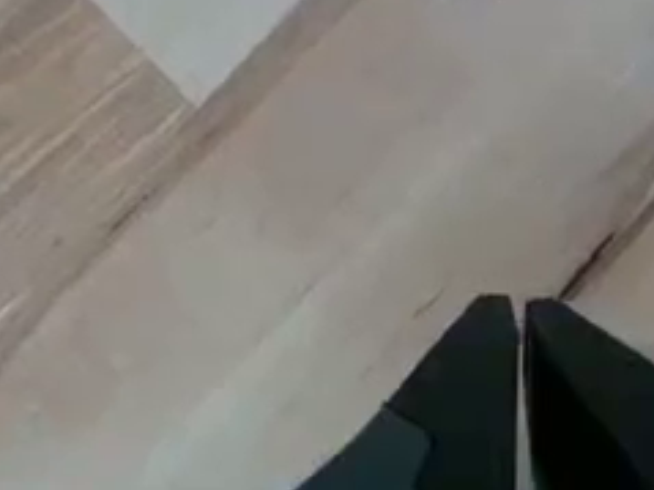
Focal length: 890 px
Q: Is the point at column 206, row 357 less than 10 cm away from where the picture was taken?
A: no
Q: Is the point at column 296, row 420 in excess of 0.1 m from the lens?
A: yes
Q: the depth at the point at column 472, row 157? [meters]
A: 0.177
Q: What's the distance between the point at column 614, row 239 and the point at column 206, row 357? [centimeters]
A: 8.9
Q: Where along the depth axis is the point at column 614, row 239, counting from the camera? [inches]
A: 6.7
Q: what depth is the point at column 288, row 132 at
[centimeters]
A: 18.6
